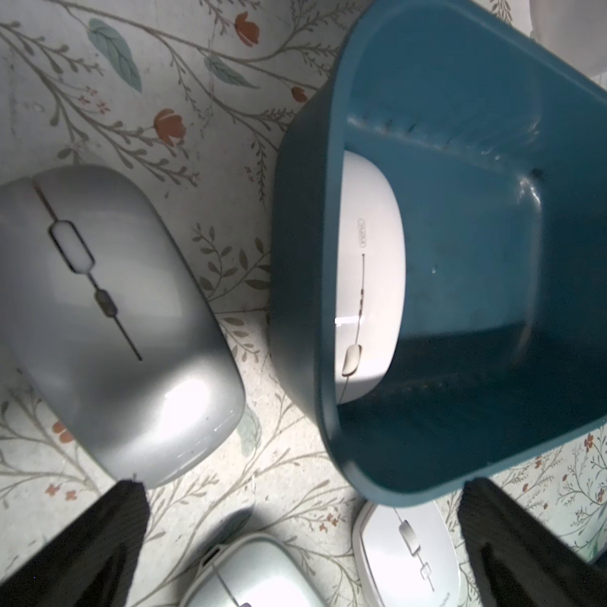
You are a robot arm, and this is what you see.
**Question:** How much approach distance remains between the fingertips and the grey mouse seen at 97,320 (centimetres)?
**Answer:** 2.8

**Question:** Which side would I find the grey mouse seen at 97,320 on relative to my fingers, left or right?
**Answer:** left

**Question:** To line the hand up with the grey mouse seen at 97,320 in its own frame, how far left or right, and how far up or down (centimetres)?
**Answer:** left: 6.1, up: 3.7

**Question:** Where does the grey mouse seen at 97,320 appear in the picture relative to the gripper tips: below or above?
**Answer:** above

